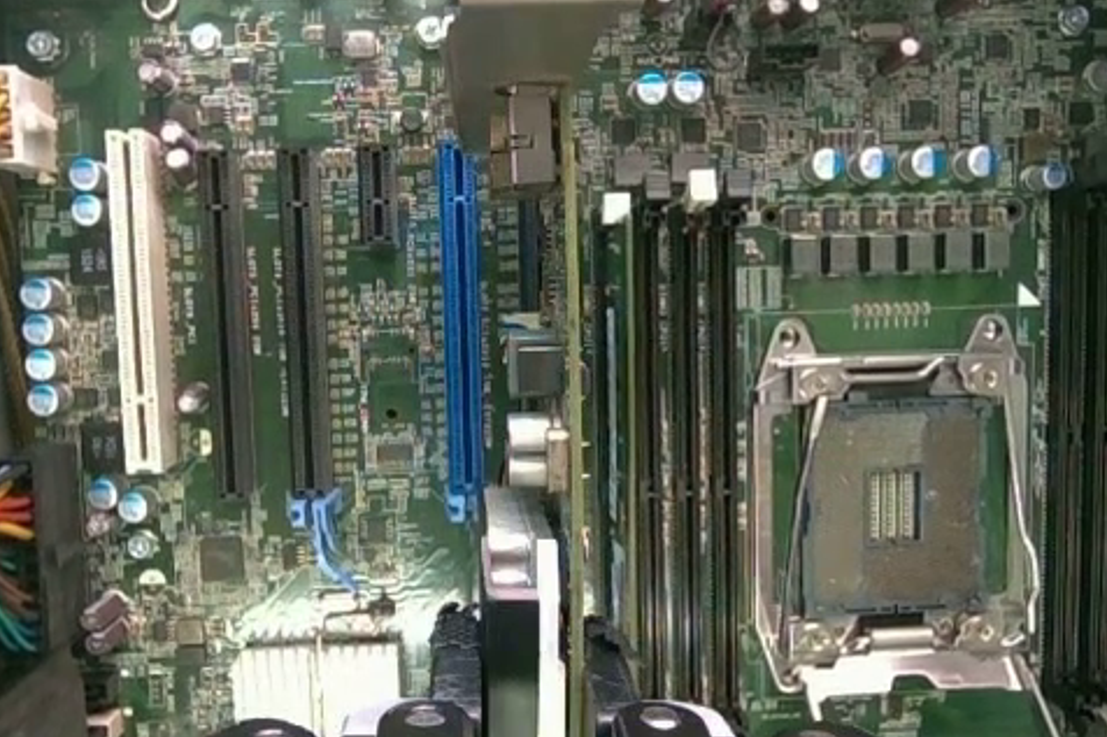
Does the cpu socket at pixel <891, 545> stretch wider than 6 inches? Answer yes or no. No.
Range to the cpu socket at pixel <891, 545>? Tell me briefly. That's 9.8 inches.
